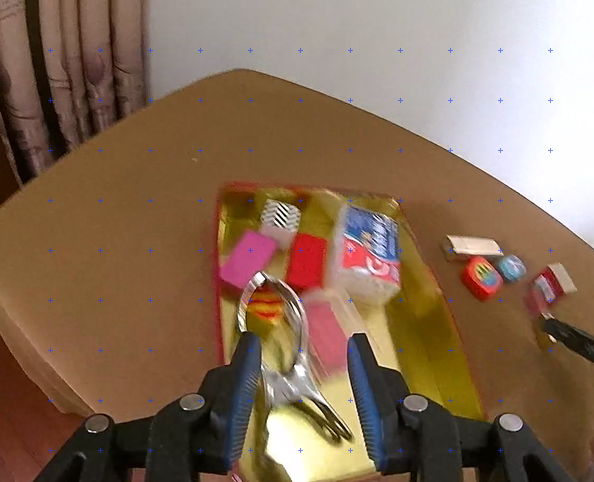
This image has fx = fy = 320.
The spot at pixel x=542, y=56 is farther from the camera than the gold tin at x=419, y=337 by 8.9 cm.
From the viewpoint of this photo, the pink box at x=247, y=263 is 25.9 cm away.
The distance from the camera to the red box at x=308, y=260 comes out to 27.4 cm.
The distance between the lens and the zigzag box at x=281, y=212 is 28.6 cm.
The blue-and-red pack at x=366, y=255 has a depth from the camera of 26.7 cm.
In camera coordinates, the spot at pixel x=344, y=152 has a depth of 45.2 cm.
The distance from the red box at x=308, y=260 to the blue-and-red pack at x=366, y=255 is 5.0 cm.
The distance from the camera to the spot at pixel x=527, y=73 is 37.7 cm.
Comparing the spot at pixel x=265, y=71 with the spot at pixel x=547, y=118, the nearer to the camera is the spot at pixel x=547, y=118.
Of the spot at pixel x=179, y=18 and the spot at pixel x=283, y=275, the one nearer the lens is the spot at pixel x=283, y=275.
